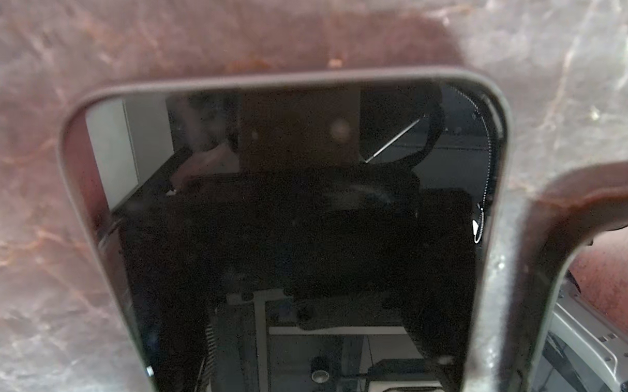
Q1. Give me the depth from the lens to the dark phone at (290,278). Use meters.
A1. about 0.074 m

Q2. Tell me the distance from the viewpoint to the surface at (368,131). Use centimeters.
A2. about 6.5 cm

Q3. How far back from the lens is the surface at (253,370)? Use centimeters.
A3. about 8.3 cm

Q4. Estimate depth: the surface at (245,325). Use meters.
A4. about 0.078 m

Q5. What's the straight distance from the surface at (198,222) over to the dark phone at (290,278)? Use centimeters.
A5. about 2.2 cm

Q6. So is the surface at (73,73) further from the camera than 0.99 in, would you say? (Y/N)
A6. Y

